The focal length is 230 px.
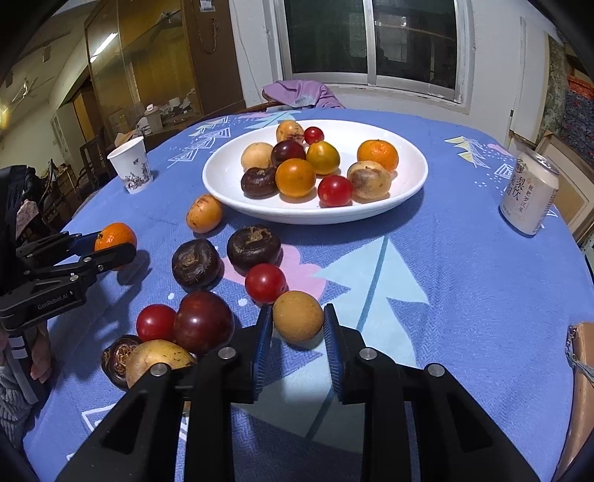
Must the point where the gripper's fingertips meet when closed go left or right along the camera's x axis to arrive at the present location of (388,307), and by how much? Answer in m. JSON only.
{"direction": "right", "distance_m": 0.059}

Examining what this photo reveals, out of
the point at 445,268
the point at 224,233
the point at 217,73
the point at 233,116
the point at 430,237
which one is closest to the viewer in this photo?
the point at 445,268

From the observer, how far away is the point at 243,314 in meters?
0.151

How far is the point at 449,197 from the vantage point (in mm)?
220

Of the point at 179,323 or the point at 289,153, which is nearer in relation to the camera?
the point at 179,323

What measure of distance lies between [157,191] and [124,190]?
111mm

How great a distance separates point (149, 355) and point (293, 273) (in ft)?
0.375

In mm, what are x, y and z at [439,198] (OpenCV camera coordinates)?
(160, -62, 220)

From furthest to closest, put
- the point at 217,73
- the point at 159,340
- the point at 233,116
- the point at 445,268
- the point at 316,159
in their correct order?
1. the point at 217,73
2. the point at 233,116
3. the point at 316,159
4. the point at 445,268
5. the point at 159,340

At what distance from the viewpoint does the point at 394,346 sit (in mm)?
124

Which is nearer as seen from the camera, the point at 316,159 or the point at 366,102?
the point at 316,159

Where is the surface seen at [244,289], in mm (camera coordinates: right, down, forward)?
(-40, 27, 165)

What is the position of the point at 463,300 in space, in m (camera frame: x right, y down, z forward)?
(0.122, 0.036, 0.136)

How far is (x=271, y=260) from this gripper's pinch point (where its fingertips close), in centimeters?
5.1

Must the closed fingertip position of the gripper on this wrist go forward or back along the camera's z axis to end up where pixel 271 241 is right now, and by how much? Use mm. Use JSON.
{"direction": "forward", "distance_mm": 39}

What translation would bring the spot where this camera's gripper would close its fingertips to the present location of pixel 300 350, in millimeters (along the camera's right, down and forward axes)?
(0, 23, 1)

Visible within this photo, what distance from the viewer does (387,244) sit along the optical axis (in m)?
0.181

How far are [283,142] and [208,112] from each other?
110.4 cm

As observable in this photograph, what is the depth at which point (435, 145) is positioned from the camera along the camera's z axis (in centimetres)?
32.2

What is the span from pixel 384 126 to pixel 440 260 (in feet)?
1.097

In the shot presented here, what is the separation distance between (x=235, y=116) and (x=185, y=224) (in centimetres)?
46.7

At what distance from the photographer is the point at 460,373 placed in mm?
101

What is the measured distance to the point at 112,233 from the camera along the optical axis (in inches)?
6.03

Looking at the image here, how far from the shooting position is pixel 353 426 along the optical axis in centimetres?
9.4

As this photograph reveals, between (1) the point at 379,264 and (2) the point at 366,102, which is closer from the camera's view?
(1) the point at 379,264

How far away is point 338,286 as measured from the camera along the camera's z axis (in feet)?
0.519
